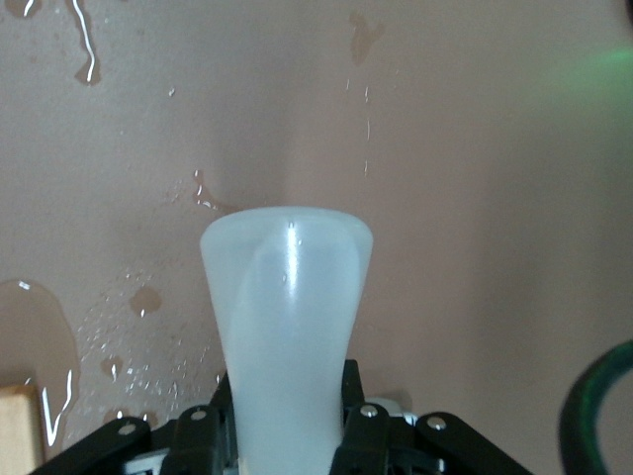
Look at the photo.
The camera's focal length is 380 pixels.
- How long would a straight line from point (x=290, y=85) to point (x=390, y=77) be in metres? Leave out the unit.
= 0.089
- How long would a straight line from the translucent bottle at (x=286, y=327) to point (x=0, y=259) be in metres? Leave out the unit.
= 0.220
- How long would a straight line from point (x=589, y=275) to point (x=573, y=412) be in metres? Leave out the unit.
= 0.169
- How long would a straight line from point (x=513, y=56) to point (x=467, y=340) be in metres? Leave out the unit.
= 0.284
- Now determine: the translucent bottle at (x=286, y=327) or point (x=467, y=340), which is farther from the camera?
= point (x=467, y=340)
- Estimate the camera's range to point (x=573, y=412). Report lengths in metres. Leave out the unit.
= 0.463
